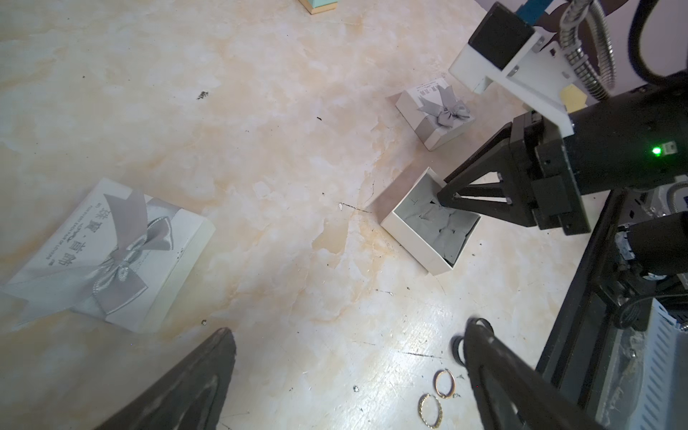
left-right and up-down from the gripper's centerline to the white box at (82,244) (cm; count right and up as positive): (-16, +0)
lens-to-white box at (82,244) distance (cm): 15
